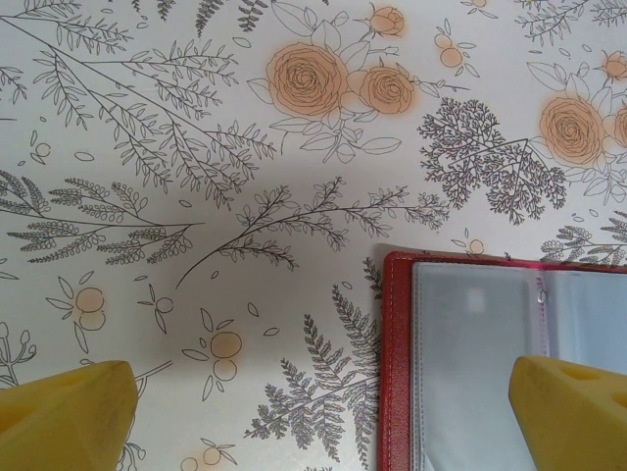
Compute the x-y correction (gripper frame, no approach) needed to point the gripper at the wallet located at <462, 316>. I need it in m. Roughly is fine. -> right by 0.06 m / down by 0.03 m
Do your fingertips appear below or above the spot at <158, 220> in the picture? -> below
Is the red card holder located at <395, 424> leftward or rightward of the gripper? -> right
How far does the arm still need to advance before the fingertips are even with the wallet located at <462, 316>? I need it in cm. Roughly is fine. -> 7 cm
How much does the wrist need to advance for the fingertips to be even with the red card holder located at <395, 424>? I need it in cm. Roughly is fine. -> 4 cm
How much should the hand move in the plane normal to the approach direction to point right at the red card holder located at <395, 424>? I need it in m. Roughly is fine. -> right by 0.03 m / down by 0.07 m
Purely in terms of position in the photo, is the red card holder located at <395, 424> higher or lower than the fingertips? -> lower
